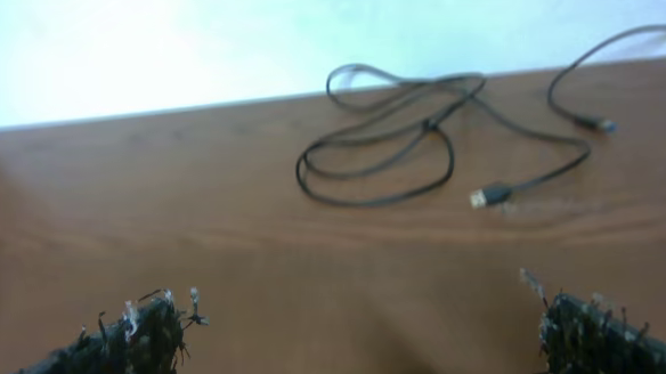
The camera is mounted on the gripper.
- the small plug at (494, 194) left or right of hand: right
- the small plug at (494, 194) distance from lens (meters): 0.324
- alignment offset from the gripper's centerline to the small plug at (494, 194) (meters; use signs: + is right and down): [0.123, 0.060]
